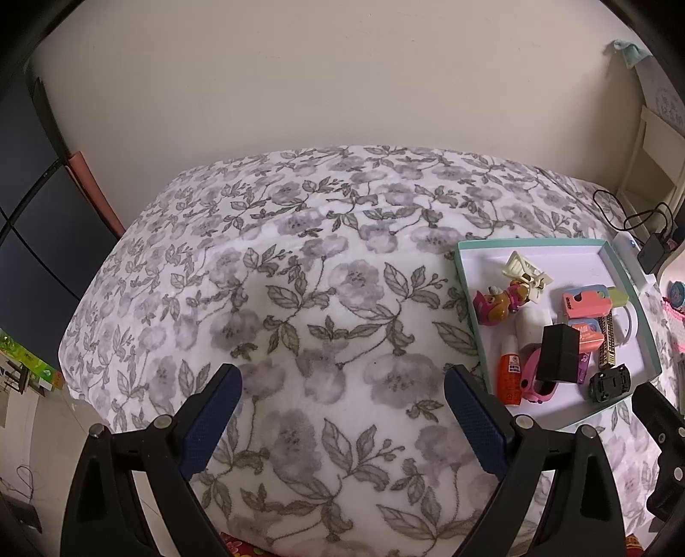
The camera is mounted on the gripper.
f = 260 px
Depth reading at the surface at column 257, row 384 in m? Tell me briefly.
I'd say 0.259m.
Depth reading at the surface at column 332, row 227 in m? Tell me briefly.
I'd say 0.378m.
Depth reading at the surface at column 293, row 179 in m? Tell me briefly.
I'd say 0.483m.
